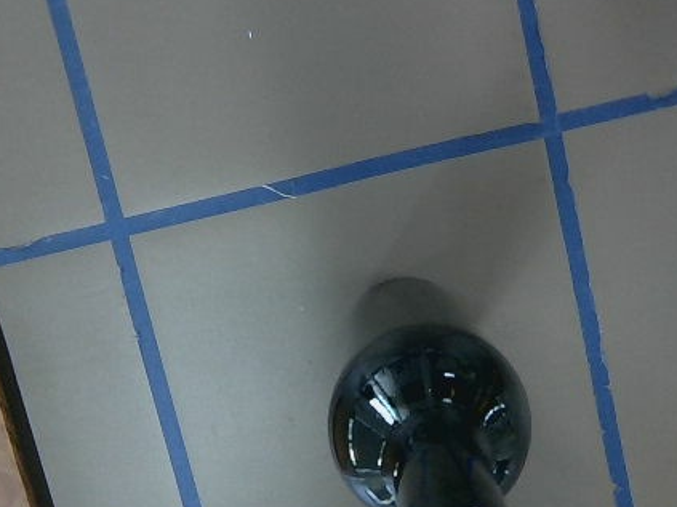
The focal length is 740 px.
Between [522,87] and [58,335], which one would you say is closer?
[522,87]

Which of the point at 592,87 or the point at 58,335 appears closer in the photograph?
the point at 592,87

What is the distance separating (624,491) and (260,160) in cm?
27.9

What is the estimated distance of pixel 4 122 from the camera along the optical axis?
406 millimetres

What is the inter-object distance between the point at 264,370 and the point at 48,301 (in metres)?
0.125

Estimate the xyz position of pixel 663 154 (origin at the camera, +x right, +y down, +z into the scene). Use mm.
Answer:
(175, -54, 393)

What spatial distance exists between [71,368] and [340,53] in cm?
22.9

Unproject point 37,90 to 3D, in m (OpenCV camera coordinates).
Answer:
(-0.160, -0.087, 0.403)

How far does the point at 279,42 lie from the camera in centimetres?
39.5

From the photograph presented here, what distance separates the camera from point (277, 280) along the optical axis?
0.410 meters

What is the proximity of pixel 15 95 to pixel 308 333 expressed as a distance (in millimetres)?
202

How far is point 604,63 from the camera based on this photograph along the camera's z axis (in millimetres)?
389

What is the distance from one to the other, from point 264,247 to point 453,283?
0.347 ft

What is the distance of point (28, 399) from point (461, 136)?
283mm

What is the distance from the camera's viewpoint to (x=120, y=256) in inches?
16.22

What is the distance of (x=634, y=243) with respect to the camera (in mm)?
399

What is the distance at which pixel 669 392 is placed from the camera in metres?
0.408

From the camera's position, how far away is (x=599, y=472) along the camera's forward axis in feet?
1.362

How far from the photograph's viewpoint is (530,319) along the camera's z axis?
1.334ft

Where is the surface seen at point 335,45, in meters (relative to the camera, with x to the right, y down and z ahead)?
(-0.002, -0.110, 0.394)
